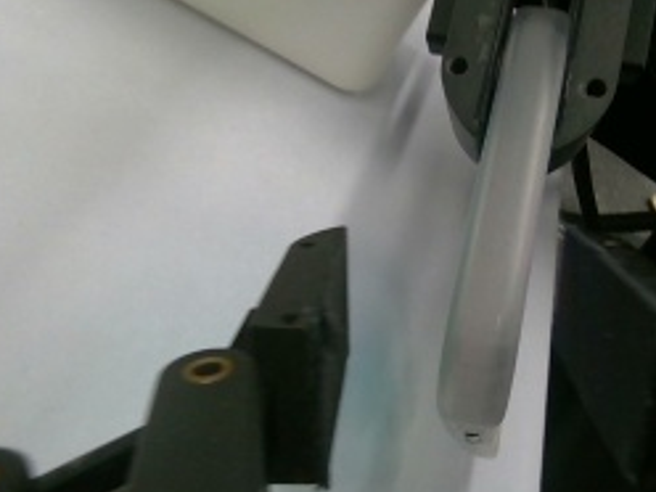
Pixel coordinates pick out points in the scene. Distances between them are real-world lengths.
**Can you measure pixel [109, 310] to pixel [120, 85]?**
11.3 centimeters

**Can you measure pixel [78, 48] to pixel [630, 223]?**
136.0 centimeters

**Can you measure pixel [3, 339] to pixel [189, 223]?**
7.9 centimeters

**From the camera, how far is pixel [630, 223]?**
133.4 centimeters

**Which sits in front relative to the camera, pixel [120, 85] or pixel [109, 310]?**
pixel [109, 310]

**Of the two, pixel [78, 48] and pixel [570, 339], which one is farther back?**
pixel [78, 48]

**i need the depth for pixel [189, 223]**
24.8 centimeters

**Check: pixel [3, 339] nearer than 40 centimeters to camera?**
yep

